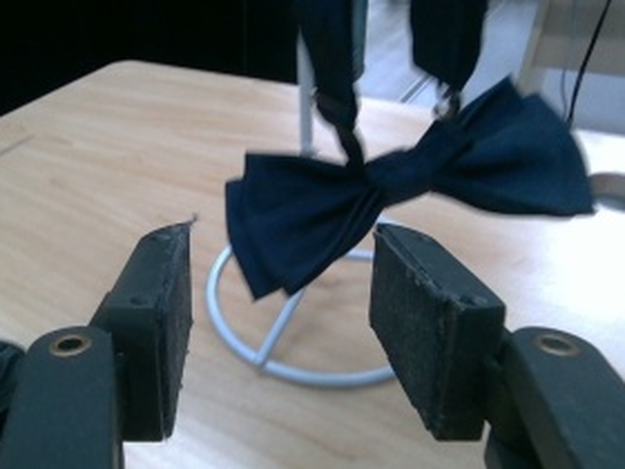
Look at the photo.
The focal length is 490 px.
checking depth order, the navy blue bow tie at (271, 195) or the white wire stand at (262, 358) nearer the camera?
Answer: the navy blue bow tie
